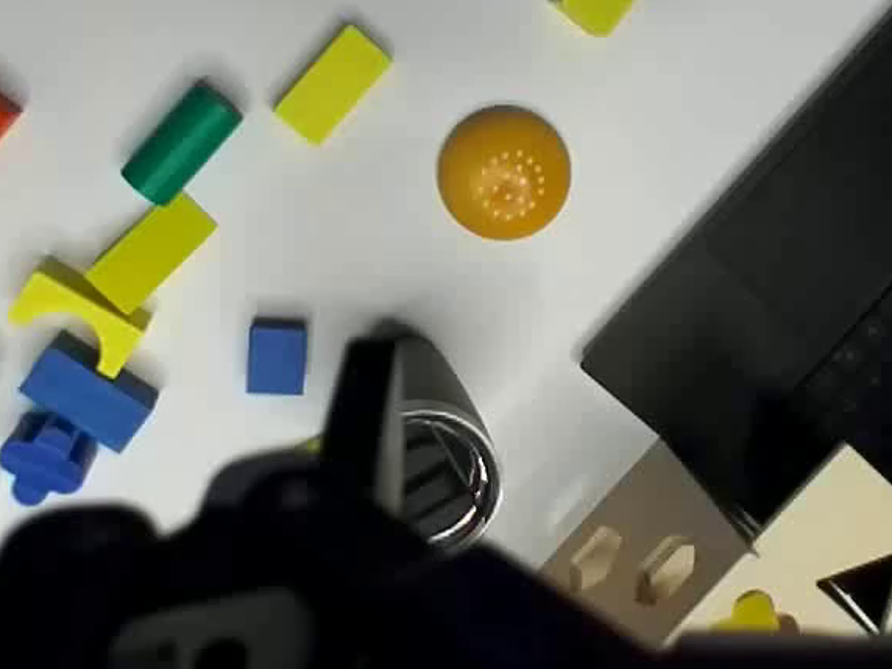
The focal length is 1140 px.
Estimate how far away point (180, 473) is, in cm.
62.9
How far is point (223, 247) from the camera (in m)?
0.607
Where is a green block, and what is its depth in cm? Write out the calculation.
Position in the image: (201, 122)
Edge pixels: (140, 192), (223, 96)
Size in the image = √((223 − 140)² + (192 − 96)²) = 127 px
Physical size ≈ 6.3 cm
Depth = focal length × physical size / size in the image = 1140 × 6.3 / 127 = 56.6 cm
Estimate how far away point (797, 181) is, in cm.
64.5
